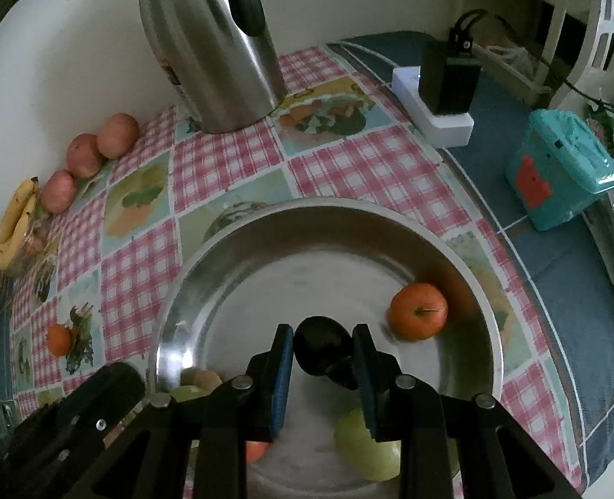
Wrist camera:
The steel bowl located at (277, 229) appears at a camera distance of 8 in.
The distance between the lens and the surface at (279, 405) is 3 in.
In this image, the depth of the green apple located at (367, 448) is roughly 4 in.
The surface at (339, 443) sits 5 in from the camera.
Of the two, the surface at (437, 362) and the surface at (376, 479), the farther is the surface at (437, 362).
